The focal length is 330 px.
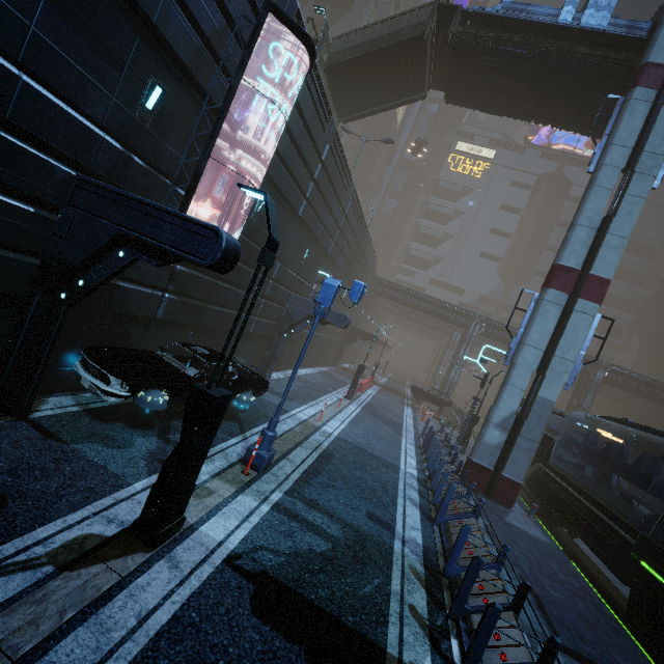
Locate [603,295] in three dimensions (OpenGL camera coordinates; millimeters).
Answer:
(10943, 1486, -13391)

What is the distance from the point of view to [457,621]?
6008 millimetres

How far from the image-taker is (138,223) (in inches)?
237

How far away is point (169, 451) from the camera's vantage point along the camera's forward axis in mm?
7684

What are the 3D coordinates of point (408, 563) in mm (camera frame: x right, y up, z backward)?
(1668, -5072, -7262)

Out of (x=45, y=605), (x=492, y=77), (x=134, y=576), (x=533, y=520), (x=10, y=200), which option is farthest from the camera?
(x=492, y=77)

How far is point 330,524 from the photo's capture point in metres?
7.50

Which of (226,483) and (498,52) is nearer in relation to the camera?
(226,483)

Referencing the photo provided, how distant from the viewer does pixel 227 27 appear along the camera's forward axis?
822 centimetres

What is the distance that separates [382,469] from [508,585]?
4.92 metres

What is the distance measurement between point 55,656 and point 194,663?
1.40 meters

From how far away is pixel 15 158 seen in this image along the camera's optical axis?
18.1 ft

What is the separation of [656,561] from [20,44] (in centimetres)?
1709

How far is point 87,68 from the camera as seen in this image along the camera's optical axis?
614 cm

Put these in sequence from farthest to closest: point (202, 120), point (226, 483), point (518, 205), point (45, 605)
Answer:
point (518, 205)
point (202, 120)
point (226, 483)
point (45, 605)

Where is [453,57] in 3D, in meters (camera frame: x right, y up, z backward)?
(6.65, 14.97, -18.11)

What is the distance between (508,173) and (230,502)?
92781 mm

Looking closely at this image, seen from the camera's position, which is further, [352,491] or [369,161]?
[369,161]

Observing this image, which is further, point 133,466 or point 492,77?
point 492,77

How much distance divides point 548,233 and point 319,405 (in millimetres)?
83472

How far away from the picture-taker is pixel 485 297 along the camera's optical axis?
7725 centimetres

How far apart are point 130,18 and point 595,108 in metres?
21.9

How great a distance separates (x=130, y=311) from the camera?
8891mm
